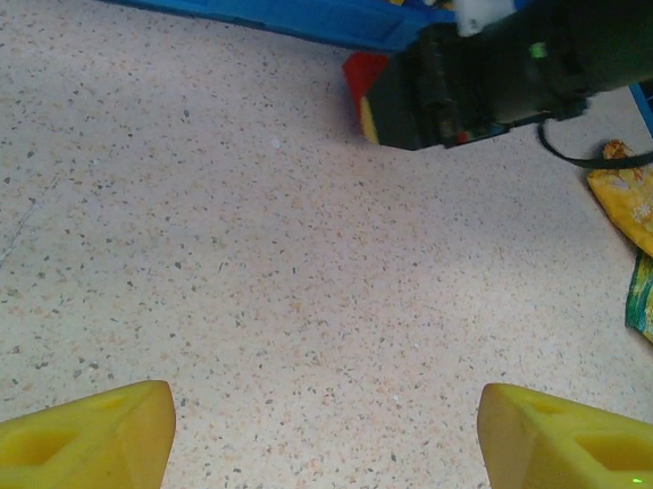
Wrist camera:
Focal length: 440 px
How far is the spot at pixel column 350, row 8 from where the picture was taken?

roughly 32 cm

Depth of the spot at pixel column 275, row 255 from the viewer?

roughly 28 cm

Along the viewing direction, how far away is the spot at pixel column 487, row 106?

roughly 25 cm

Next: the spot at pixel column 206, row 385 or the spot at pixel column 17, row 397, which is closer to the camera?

the spot at pixel column 17, row 397

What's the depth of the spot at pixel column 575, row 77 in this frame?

roughly 21 cm

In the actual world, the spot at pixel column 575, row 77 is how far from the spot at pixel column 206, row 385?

roughly 24 cm

